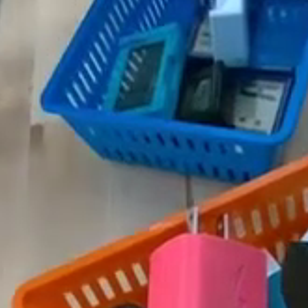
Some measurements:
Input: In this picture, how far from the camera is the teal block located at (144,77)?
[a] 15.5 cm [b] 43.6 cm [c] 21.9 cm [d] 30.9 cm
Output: [d]
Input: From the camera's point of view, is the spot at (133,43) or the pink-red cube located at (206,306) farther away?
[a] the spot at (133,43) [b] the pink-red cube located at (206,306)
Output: [a]
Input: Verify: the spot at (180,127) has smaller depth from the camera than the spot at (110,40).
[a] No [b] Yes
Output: [b]
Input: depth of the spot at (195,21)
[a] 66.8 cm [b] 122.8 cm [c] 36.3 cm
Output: [c]
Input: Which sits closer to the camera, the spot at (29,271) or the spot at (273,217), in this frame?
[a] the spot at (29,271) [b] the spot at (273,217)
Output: [b]
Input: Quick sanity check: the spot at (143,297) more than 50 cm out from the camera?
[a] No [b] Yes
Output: [a]
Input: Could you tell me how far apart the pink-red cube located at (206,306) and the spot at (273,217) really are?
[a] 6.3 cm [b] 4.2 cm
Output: [a]
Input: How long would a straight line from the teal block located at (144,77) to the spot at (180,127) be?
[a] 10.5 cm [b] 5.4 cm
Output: [b]
